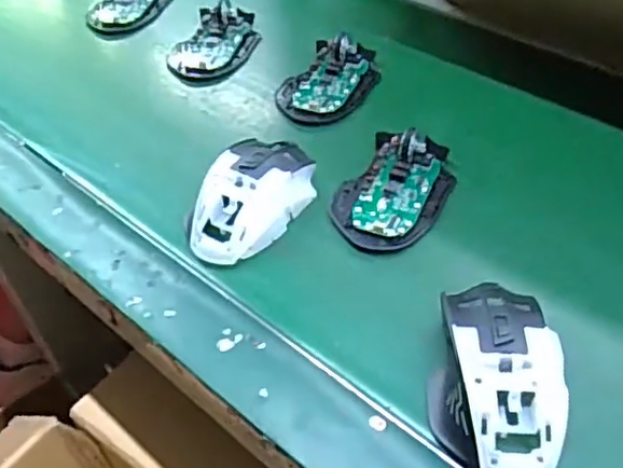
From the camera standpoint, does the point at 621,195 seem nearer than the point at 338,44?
Yes

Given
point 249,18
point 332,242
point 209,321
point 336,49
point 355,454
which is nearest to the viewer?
point 355,454

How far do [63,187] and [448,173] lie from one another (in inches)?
11.74

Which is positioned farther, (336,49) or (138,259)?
(336,49)

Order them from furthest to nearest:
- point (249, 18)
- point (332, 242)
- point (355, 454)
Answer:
point (249, 18) → point (332, 242) → point (355, 454)

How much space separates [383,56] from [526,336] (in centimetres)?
33.6

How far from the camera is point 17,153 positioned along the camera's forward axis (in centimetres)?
53.9

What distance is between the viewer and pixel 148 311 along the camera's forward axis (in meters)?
0.420

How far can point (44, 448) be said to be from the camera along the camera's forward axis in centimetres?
52.7

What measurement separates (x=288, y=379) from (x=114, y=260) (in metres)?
0.153

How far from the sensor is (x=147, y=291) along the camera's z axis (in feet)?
1.411

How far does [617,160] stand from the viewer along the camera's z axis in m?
0.505

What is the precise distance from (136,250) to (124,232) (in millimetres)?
22

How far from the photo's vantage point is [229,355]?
1.298 feet

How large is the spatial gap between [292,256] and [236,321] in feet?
0.217

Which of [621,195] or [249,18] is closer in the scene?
[621,195]

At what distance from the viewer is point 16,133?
0.559 m

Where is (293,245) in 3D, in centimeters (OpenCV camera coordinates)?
(-1.2, 0.8, 45.6)

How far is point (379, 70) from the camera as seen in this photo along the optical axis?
594 millimetres

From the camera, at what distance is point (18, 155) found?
53.8cm

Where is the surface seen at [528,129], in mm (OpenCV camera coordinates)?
(178, -85, 537)

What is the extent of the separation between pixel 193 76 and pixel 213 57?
0.091ft

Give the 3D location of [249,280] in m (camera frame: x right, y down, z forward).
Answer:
(-0.041, 0.031, 0.435)
